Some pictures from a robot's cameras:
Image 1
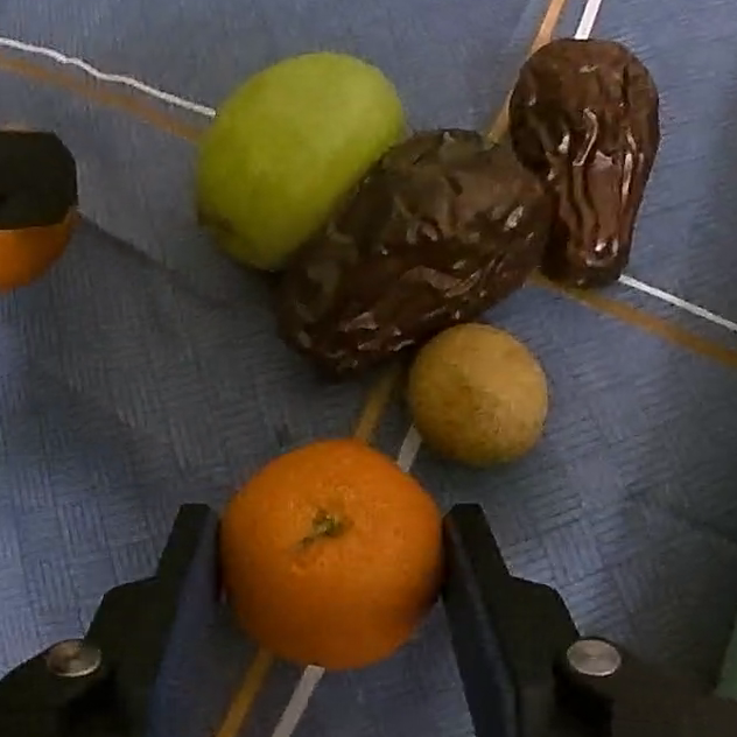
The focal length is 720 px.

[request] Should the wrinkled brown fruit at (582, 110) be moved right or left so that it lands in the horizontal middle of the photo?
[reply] left
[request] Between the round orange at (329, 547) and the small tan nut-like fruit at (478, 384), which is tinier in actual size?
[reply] the small tan nut-like fruit
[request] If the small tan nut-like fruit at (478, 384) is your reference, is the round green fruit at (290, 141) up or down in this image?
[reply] up
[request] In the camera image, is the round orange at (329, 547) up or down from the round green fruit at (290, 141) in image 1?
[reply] down
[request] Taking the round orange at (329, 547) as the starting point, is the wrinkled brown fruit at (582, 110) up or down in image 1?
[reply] up
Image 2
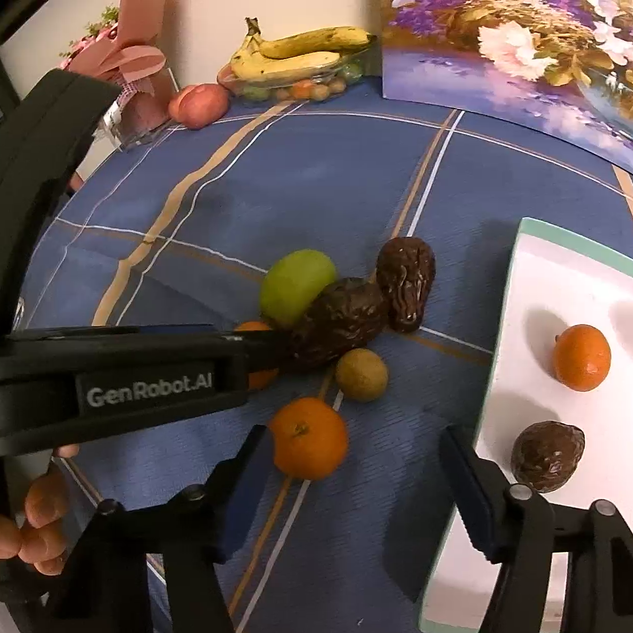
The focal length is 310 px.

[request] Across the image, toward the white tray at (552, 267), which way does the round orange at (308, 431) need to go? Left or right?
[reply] right
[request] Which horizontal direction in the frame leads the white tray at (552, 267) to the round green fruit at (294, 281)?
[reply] left
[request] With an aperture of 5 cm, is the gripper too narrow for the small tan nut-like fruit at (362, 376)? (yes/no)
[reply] no
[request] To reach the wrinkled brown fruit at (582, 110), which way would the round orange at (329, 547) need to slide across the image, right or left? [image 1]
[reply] right
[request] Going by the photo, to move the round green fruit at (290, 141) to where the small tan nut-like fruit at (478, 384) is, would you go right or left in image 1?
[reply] right
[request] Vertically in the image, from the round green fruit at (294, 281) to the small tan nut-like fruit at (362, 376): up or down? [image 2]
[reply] down
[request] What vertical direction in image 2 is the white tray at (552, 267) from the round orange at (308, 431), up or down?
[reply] up
